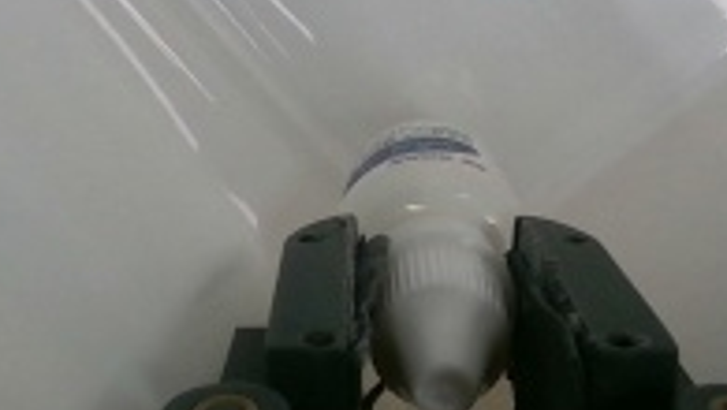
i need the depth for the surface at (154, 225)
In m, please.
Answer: It's roughly 0.192 m from the lens.
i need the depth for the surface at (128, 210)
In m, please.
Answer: It's roughly 0.192 m from the lens.
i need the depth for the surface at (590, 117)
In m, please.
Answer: It's roughly 0.175 m from the lens.
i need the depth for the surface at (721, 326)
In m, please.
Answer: It's roughly 0.186 m from the lens.
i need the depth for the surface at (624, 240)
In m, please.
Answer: It's roughly 0.182 m from the lens.
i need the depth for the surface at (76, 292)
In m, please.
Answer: It's roughly 0.200 m from the lens.
